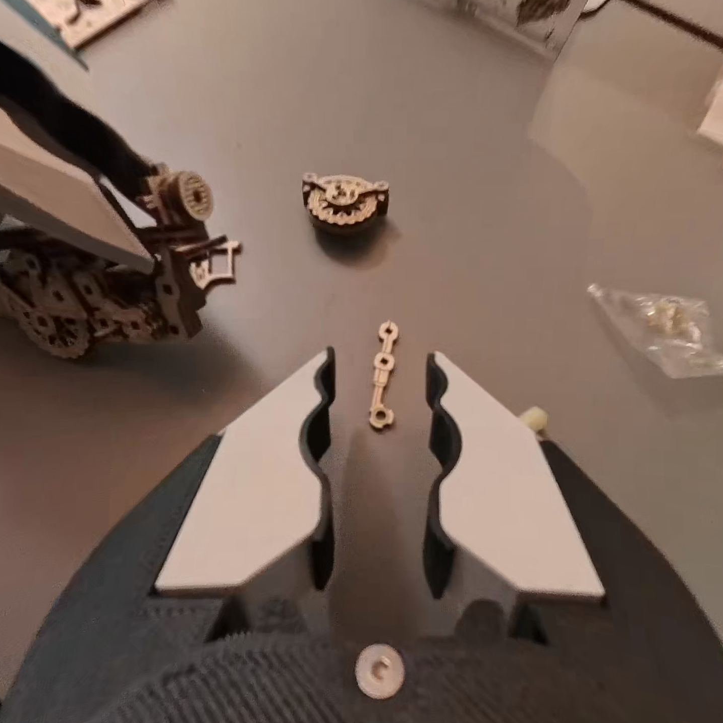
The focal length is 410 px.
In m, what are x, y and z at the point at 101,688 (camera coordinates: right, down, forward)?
(-0.033, 0.042, 0.051)

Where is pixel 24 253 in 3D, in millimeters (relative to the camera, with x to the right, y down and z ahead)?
(-112, -35, 145)

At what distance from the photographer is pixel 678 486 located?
0.546 ft

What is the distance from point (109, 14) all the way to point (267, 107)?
0.122 meters

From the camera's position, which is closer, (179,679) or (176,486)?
(179,679)

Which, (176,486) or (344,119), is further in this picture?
(344,119)

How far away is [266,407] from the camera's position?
4.08 inches

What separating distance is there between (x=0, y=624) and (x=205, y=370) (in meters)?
0.106

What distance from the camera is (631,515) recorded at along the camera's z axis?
0.524 feet

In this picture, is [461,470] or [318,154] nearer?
[461,470]

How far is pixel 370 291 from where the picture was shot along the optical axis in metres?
0.203

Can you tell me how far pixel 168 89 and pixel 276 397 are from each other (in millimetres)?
245

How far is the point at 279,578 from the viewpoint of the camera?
0.213ft

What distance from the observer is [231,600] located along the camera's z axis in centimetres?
6.1

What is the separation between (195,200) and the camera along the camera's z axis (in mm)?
127

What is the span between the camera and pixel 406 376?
7.23 inches

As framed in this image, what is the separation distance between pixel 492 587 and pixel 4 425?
18.7 cm

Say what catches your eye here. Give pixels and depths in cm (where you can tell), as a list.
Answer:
- round wooden wheel assembly (345, 204): 20.1 cm
- cream peg (533, 416)
- thin flat wooden link strip (382, 376): 17.9 cm
